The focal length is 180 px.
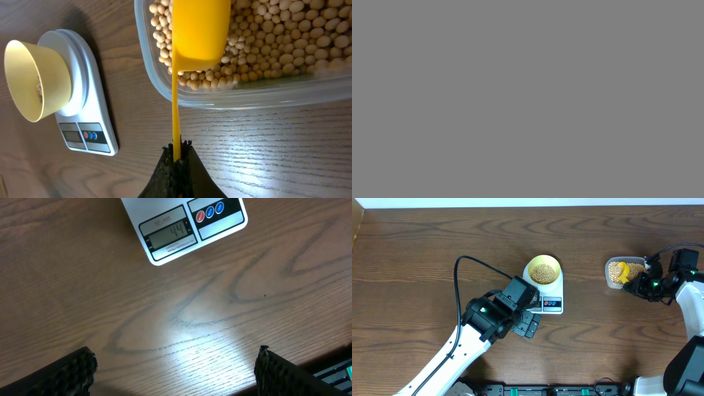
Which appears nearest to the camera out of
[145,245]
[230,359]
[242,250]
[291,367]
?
[291,367]

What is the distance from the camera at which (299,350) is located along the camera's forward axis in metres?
0.29

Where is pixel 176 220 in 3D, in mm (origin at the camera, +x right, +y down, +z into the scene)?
(-1, -106, 244)

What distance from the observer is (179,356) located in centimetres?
29.2

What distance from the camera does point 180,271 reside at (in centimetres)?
27.4

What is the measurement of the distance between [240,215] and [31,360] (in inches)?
15.70

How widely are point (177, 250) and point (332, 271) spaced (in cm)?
24.4

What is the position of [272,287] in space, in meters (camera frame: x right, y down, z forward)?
(0.149, -0.015, 0.278)

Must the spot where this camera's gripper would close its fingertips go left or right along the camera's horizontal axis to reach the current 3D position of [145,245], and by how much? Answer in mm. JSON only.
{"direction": "left", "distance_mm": 44}

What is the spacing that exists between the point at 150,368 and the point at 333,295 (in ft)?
1.03

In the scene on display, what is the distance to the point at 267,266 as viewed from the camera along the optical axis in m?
0.27

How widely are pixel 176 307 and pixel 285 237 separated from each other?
0.647 feet

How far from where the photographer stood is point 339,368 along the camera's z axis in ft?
0.94

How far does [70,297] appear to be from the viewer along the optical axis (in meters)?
0.28

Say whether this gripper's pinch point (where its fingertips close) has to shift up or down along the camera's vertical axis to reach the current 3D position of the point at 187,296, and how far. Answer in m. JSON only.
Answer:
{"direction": "up", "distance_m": 0.035}

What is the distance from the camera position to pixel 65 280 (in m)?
0.27

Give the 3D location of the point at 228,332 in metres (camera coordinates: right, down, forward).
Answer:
(0.083, 0.057, 0.288)

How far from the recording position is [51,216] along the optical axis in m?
0.26

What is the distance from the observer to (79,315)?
28.2 centimetres

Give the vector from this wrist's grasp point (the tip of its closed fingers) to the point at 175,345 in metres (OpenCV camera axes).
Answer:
(-0.002, 0.044, 0.194)

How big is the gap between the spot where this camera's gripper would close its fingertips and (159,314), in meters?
0.19

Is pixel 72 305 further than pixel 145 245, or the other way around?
pixel 72 305

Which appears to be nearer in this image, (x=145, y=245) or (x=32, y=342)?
(x=145, y=245)

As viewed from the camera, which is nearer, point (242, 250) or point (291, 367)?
point (291, 367)

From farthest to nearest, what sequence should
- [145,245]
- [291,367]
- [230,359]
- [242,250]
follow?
[230,359]
[242,250]
[145,245]
[291,367]

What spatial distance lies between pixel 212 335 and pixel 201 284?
0.09 m

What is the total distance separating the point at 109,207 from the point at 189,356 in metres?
0.26
